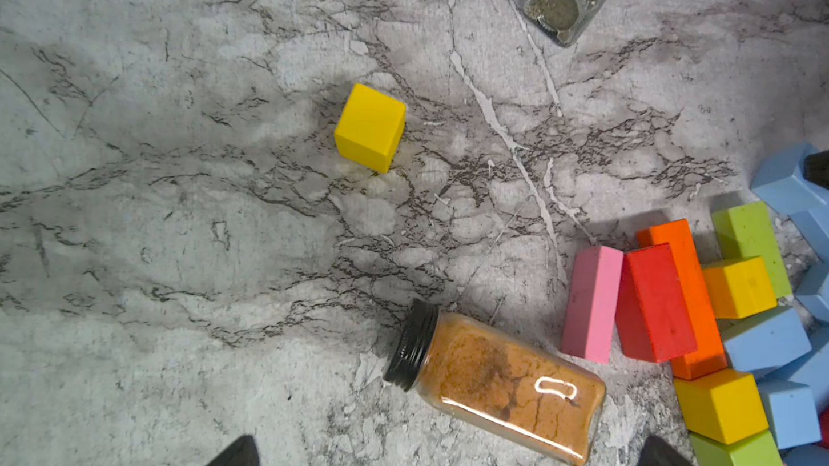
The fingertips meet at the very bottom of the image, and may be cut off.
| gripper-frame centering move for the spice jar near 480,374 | right: 19 mm and down: 45 mm |
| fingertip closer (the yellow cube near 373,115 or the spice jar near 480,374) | the spice jar |
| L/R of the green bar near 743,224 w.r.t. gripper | right |
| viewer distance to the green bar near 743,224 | 246 mm |
